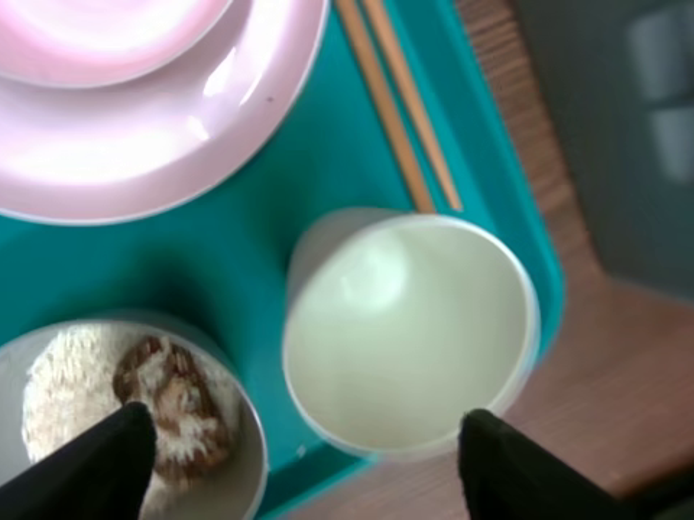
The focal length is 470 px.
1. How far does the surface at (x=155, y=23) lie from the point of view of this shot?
17.8 centimetres
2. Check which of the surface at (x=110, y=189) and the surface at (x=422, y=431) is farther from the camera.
the surface at (x=110, y=189)
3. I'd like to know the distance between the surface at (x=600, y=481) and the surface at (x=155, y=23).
33.4 centimetres
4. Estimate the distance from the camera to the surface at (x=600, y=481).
28.6 centimetres
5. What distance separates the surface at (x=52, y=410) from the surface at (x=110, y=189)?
10.1 centimetres
